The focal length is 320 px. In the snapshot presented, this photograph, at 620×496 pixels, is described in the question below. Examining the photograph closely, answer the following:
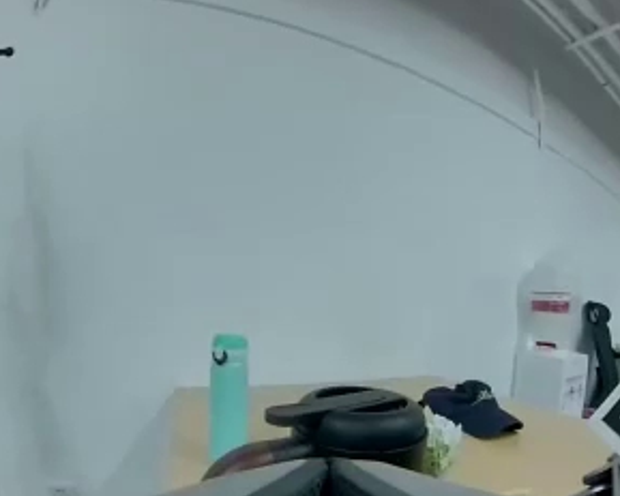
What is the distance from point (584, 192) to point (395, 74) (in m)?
1.974

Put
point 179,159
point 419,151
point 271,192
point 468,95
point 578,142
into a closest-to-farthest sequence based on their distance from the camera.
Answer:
point 179,159 < point 271,192 < point 419,151 < point 468,95 < point 578,142

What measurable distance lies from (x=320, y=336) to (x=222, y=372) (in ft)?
2.344

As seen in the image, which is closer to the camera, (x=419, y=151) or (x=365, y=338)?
(x=365, y=338)

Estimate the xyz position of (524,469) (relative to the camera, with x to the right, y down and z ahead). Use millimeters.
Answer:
(395, 395, 440)

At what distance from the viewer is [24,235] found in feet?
2.727

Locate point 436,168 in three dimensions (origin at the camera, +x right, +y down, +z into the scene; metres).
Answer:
(0.605, -0.396, 1.514)

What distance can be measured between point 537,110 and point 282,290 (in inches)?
88.68

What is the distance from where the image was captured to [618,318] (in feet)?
7.659

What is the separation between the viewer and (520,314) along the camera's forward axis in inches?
65.58

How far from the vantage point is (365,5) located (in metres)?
1.489

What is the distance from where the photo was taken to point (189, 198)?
3.461 ft

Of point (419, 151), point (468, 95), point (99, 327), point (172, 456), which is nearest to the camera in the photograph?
point (172, 456)

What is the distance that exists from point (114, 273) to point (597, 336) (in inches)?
120.67

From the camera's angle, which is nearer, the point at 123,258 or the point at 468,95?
the point at 123,258

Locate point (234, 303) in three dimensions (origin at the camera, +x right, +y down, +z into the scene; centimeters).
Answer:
(-25.2, 18.3, 106.3)

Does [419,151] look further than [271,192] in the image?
Yes

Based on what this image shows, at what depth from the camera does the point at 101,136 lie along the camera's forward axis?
3.169 ft

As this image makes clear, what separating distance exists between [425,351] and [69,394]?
138.1cm

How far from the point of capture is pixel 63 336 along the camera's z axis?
0.836 metres

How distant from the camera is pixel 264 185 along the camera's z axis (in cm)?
116.5

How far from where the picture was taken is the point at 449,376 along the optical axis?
4.569 feet

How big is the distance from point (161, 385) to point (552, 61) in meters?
3.526
